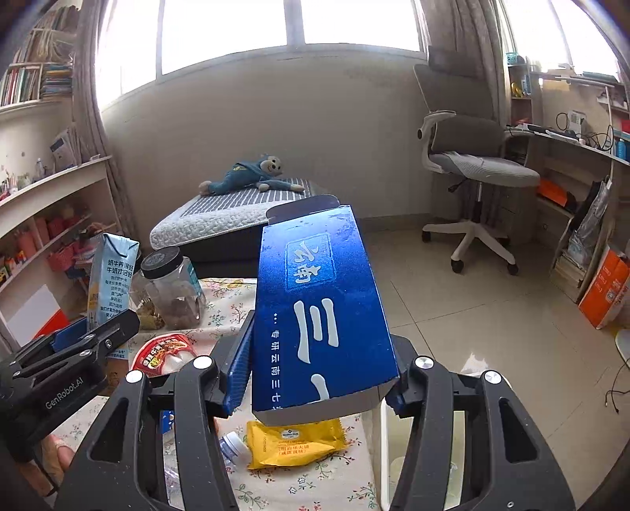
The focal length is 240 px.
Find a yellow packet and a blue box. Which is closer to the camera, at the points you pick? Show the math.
Yellow packet: pixel (280, 446), depth ≈ 23.5 cm
Blue box: pixel (322, 352), depth ≈ 8.2 cm
Comparison: 8.2 < 23.5
Closer: blue box
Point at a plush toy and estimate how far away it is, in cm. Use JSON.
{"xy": [259, 173], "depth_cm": 92.7}
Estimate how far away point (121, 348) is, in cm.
11.2
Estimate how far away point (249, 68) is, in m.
0.911
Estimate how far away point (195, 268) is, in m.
0.725
